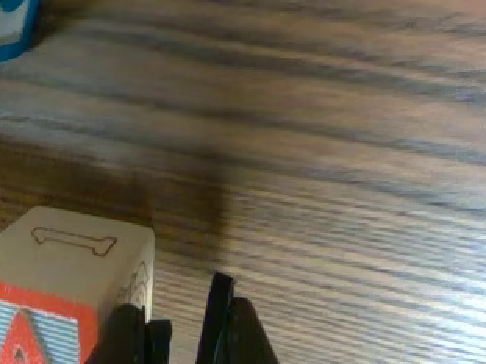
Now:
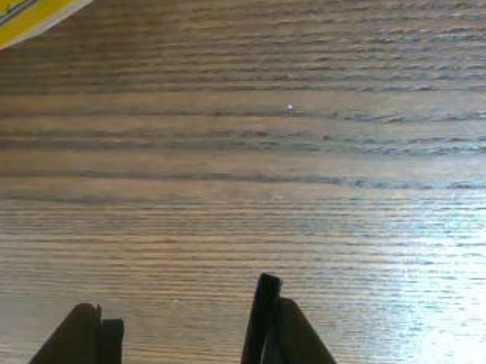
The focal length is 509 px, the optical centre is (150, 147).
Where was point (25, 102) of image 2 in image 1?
[460, 6]
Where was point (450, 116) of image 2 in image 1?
out of view
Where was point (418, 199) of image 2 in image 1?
out of view
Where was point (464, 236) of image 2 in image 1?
out of view
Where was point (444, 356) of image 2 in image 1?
out of view
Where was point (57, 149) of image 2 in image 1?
[485, 108]
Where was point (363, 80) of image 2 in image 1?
out of view
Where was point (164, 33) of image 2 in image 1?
out of view
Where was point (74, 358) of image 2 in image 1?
on the gripper
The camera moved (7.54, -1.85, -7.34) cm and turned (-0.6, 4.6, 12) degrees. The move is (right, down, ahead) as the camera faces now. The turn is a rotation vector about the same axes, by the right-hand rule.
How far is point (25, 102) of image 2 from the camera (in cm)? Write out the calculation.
Same point in image 1: (460, 6)
Lens distortion: small
Corrected for the turn = (460, 6) rotated by (0.6, -4.6, -12) degrees = (373, -49)
Parallax in x = 373 − 25 = 348 px
Pixels from centre = 373 − 150 = 223 px
Depth = (focal length × move right − pixels from centre × move ahead) / parallax = (509 × 7.54 − 223 × (-7.34)) / 348 = (3837.86 − (-1636.82)) / 348 = 5474.68 / 348 = 15.7 cm
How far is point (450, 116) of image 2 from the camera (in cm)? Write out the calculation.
Same point in image 1: out of view, so can't triangulate
Depth by eye ≈ 13.5 cm
